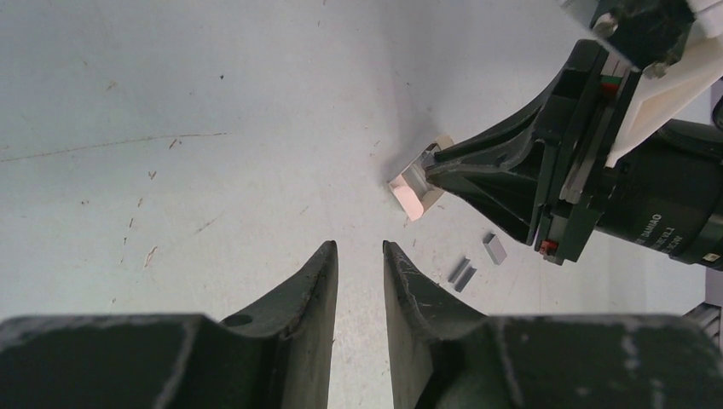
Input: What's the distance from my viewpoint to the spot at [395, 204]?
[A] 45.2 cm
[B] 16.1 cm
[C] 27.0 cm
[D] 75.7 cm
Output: C
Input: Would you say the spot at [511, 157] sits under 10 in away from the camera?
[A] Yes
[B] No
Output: A
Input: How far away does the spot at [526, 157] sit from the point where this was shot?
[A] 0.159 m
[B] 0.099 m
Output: A
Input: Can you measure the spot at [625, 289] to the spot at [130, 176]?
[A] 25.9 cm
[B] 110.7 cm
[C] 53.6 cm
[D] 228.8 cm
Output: C
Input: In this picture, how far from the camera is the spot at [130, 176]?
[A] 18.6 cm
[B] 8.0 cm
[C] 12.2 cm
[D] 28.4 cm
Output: A
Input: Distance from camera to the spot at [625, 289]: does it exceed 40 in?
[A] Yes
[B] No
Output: B
